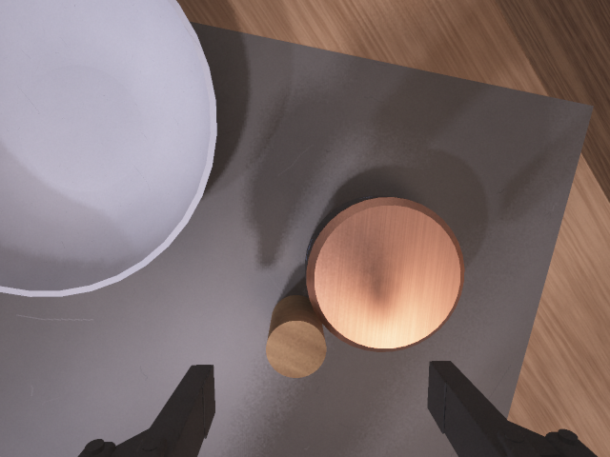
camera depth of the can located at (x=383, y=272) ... 18.5 centimetres
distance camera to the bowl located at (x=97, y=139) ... 20.2 centimetres
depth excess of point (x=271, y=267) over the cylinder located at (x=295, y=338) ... 3.8 centimetres
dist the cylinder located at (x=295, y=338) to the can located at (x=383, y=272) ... 5.6 centimetres
